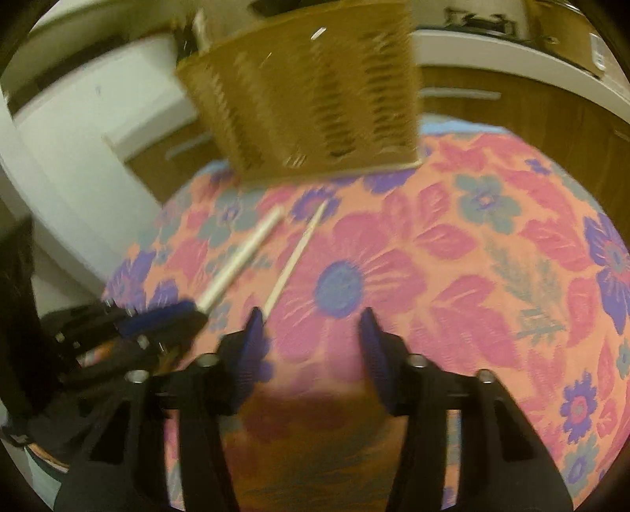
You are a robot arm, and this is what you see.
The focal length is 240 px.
distance camera the single chopstick @ [295, 256]
(in centimeters) Roughly is fine. Leave out the unit.

17

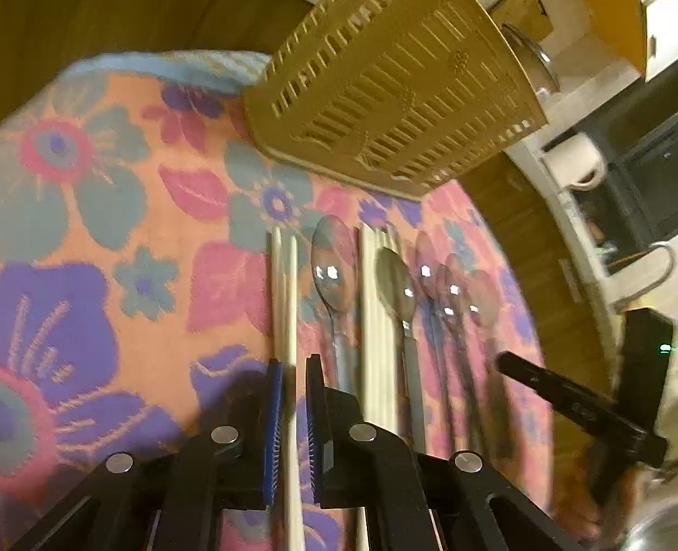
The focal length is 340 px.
distance camera the spot at pixel [214, 230]
(in centimeters) Roughly is fine. Leave out the unit.

14

